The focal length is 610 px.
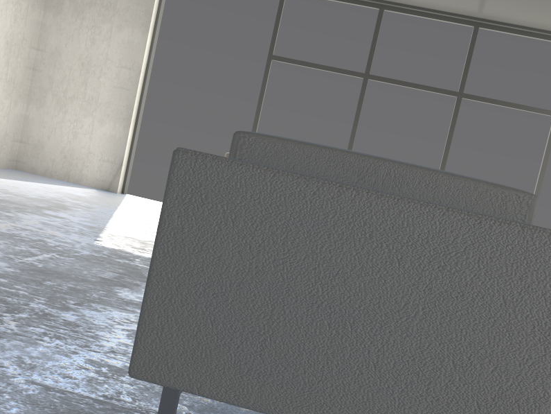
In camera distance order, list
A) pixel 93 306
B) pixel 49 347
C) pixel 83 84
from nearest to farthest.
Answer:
pixel 49 347 → pixel 93 306 → pixel 83 84

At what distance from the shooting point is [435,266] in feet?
3.45

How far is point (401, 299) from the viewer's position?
106cm

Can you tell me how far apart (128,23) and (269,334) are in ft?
19.7

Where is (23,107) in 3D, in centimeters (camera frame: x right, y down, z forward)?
(-270, -107, 667)

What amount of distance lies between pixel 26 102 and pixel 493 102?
193 inches

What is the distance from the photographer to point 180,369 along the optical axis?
1.12 meters

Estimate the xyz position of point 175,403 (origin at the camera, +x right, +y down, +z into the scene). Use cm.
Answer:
(-19, 37, 114)

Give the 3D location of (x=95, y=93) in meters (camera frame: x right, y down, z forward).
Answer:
(-1.90, -1.20, 6.58)

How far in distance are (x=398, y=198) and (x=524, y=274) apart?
25 cm

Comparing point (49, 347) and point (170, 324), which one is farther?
point (49, 347)

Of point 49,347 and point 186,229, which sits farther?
point 49,347

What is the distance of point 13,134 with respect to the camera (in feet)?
21.6

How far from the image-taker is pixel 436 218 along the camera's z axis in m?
1.05

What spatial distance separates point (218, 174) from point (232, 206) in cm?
6

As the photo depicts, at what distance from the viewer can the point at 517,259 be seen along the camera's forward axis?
40.6 inches

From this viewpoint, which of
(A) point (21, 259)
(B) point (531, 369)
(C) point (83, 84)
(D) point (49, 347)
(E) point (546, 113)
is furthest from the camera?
(C) point (83, 84)

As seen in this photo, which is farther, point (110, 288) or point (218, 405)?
point (110, 288)

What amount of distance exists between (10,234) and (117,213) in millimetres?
1773

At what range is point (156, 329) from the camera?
113 centimetres

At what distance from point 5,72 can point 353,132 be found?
140 inches

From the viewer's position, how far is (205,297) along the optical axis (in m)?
1.11

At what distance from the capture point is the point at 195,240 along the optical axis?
1112mm
